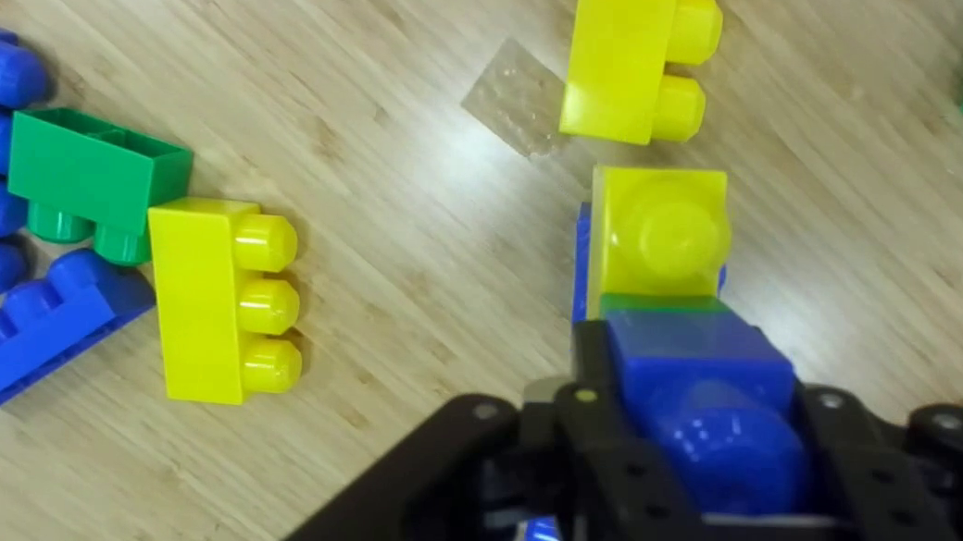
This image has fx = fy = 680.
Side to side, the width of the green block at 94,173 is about 2.5in.
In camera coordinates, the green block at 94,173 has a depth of 11.6in.
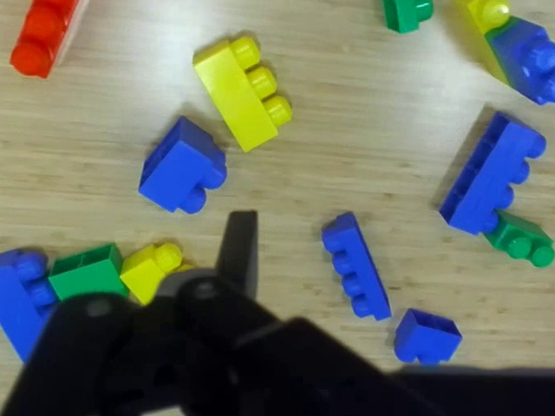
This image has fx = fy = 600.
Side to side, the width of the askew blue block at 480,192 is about 2.1in.
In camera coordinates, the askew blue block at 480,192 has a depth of 24.6in.
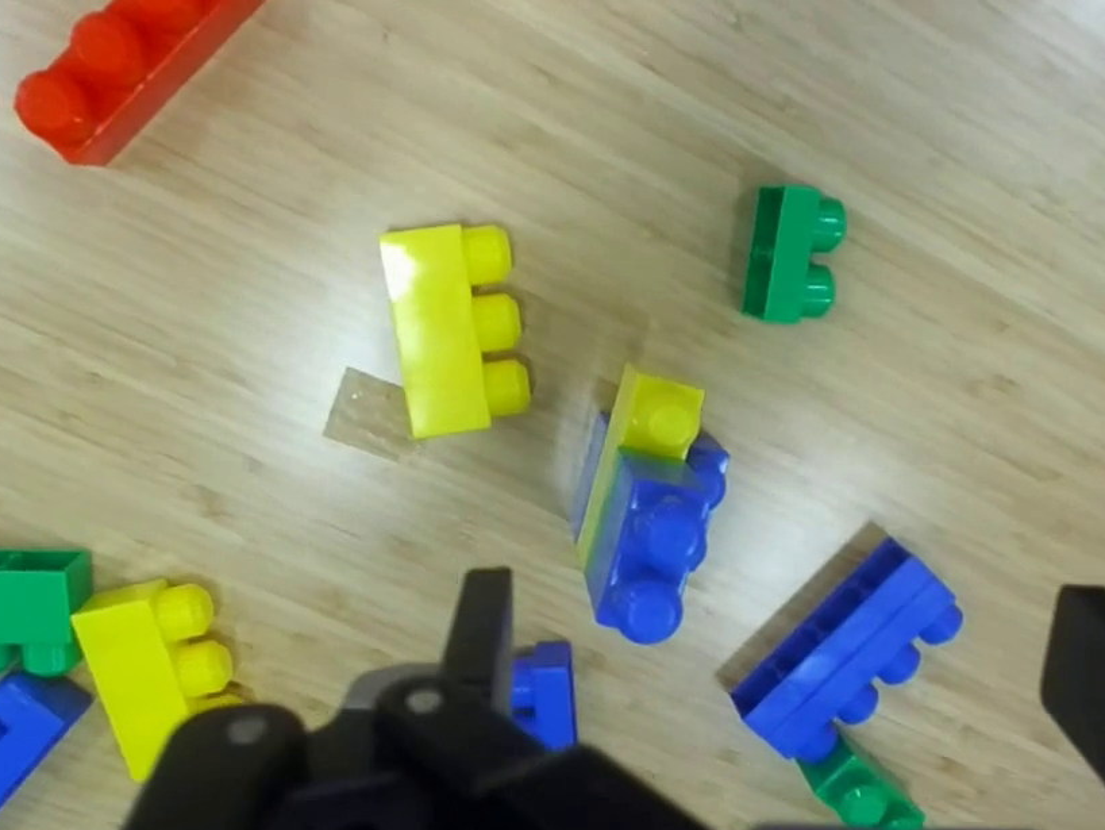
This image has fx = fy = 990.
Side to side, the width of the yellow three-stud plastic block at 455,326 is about 2.3in.
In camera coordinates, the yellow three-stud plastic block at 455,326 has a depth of 18.1in.
